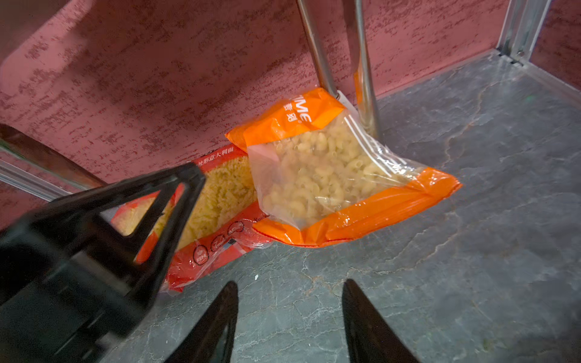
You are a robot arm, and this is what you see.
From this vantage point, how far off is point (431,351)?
192 mm
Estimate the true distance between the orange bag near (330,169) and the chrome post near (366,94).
76 mm
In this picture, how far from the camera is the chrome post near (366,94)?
183 mm
